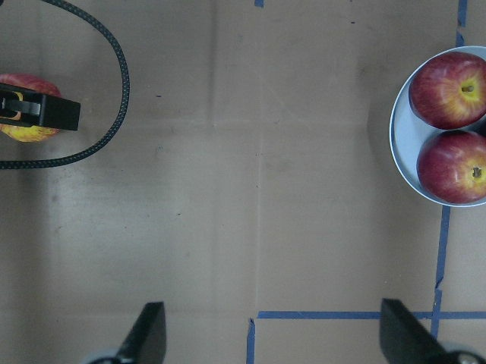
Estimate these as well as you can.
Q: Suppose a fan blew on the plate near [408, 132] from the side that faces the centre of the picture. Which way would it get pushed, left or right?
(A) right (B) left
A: A
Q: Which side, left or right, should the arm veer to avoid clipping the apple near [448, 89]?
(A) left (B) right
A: A
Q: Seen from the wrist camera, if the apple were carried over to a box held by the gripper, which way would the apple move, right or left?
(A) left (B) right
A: A
